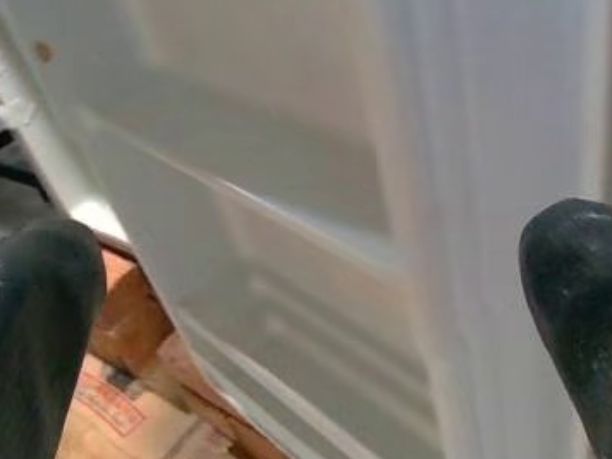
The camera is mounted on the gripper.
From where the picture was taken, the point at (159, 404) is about 1.087 meters away.
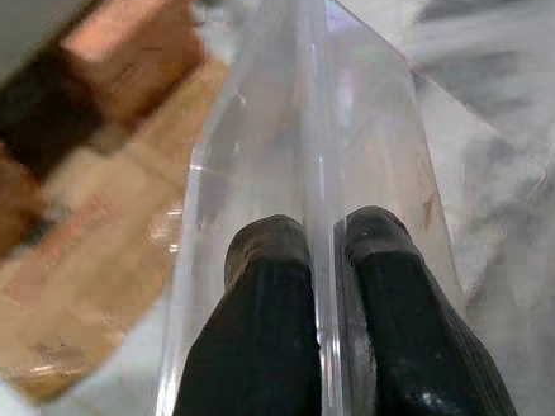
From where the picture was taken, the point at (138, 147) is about 0.812 meters away.
